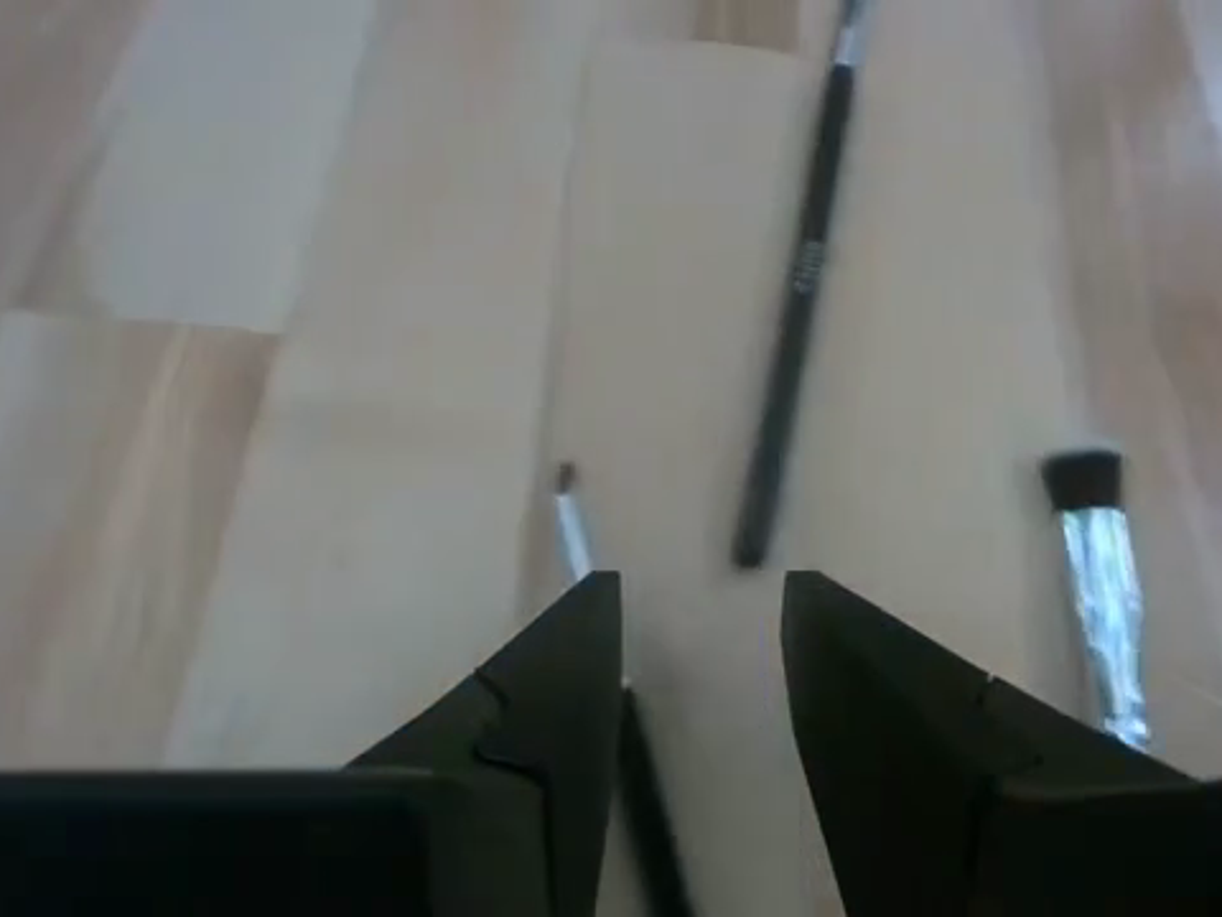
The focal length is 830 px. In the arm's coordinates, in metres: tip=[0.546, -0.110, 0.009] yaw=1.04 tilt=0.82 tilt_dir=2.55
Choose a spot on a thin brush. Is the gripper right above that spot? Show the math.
Thin brush: pixel (579, 546)
Where the gripper would land: (705, 636)
Gap right in the image ≈ -0.019 m
Gap up in the image ≈ 0.013 m
Image right, in the arm's axes = (cos(yaw), sin(yaw)) = (cos(1.04), sin(1.04)) = (0.506, 0.862)
Image up, in the arm's axes = (-sin(yaw), cos(yaw)) = (-0.862, 0.506)
Move = gap right * image right + gap up * image up = -0.019 * (0.506, 0.862) + 0.013 * (-0.862, 0.506) = (-0.021, -0.010) m
Target = tip + move = (0.546, -0.110) + (-0.021, -0.010) = (0.525, -0.120) m
Length of the move = sqrt((-0.021)^2 + (-0.010)^2) = 0.023 m
Lined up (within 0.02 m)? 0.023 >= 0.02, so no
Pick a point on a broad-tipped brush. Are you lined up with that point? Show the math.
Broad-tipped brush: pixel (1093, 574)
Where the gripper would land: (705, 636)
Gap right in the image ≈ 0.062 m
Gap up in the image ≈ 0.011 m
Image right, in the arm's axes = (cos(yaw), sin(yaw)) = (cos(1.04), sin(1.04)) = (0.506, 0.862)
Image up, in the arm's axes = (-sin(yaw), cos(yaw)) = (-0.862, 0.506)
Move = gap right * image right + gap up * image up = 0.062 * (0.506, 0.862) + 0.011 * (-0.862, 0.506) = (0.022, 0.059) m
Target = tip + move = (0.546, -0.110) + (0.022, 0.059) = (0.568, -0.051) m
Length of the move = sqrt(0.022^2 + 0.059^2) = 0.063 m
Lined up (within 0.02 m)? 0.063 >= 0.02, so no
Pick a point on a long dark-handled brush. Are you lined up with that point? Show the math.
Long dark-handled brush: pixel (795, 284)
Where the gripper would land: (705, 636)
Gap right in the image ≈ 0.017 m
Gap up in the image ≈ 0.063 m
Image right, in the arm's axes = (cos(yaw), sin(yaw)) = (cos(1.04), sin(1.04)) = (0.506, 0.862)
Image up, in the arm's axes = (-sin(yaw), cos(yaw)) = (-0.862, 0.506)
Move = gap right * image right + gap up * image up = 0.017 * (0.506, 0.862) + 0.063 * (-0.862, 0.506) = (-0.046, 0.047) m
Target = tip + move = (0.546, -0.110) + (-0.046, 0.047) = (0.500, -0.063) m
Length of the move = sqrt((-0.046)^2 + 0.047^2) = 0.066 m
Lined up (within 0.02 m)? 0.066 >= 0.02, so no
